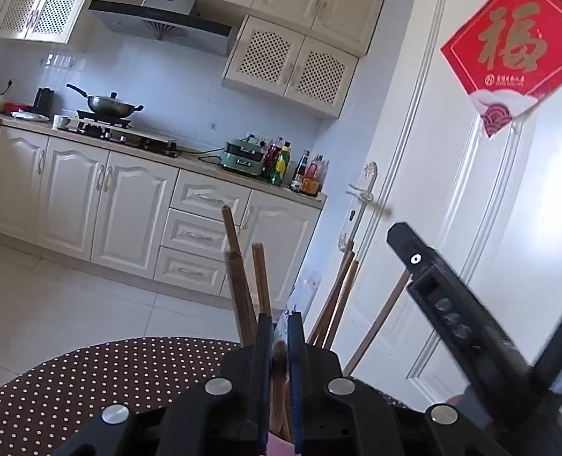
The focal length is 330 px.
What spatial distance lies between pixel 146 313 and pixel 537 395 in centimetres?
172.0

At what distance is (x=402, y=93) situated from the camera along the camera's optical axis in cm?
77.3

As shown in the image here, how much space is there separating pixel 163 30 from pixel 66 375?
1964 millimetres

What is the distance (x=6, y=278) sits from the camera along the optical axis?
126.5 cm

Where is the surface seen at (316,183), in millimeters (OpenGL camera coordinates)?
(200, 256, -1889)

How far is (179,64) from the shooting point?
6.264 ft

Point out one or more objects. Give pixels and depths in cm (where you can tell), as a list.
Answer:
- dark brown chopstick (279, 356)
- dotted table (24, 423): 18.4 cm
- white door (545, 230): 38.8 cm
- red paper sign (523, 48): 43.1 cm

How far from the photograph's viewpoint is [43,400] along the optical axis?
0.219 m

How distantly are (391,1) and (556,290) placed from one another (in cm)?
193.5

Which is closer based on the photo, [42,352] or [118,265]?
[42,352]

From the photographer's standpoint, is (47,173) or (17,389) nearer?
(17,389)

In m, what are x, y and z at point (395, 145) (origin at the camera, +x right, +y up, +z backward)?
(0.279, 0.204, -0.765)

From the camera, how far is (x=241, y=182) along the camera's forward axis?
1.706m

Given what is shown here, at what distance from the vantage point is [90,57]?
1.768 meters

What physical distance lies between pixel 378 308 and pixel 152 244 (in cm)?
136.4

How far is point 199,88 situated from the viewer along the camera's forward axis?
198.6 cm

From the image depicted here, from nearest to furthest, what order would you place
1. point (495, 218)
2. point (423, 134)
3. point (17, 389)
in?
point (17, 389), point (495, 218), point (423, 134)

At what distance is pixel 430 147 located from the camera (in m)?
0.659
